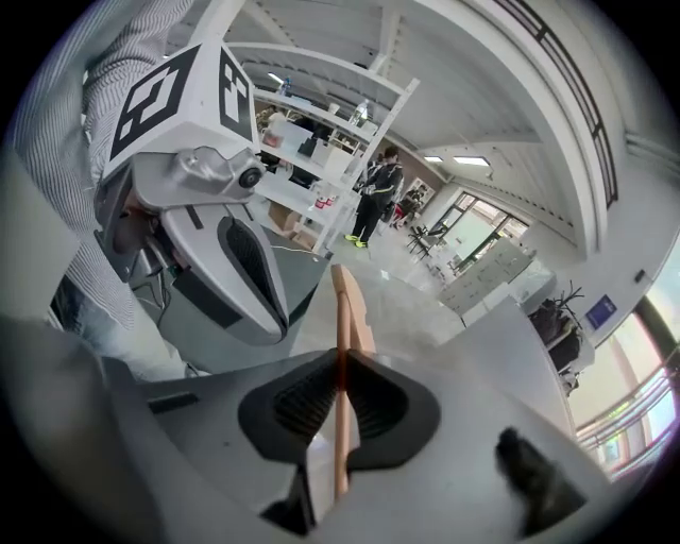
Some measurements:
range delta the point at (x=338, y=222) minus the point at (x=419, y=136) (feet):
-4.8
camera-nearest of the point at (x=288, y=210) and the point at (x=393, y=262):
point at (x=288, y=210)
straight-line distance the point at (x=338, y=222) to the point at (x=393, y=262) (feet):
5.3
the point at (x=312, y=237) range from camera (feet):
6.1
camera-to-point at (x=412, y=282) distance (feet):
10.2
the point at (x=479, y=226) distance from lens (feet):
11.7
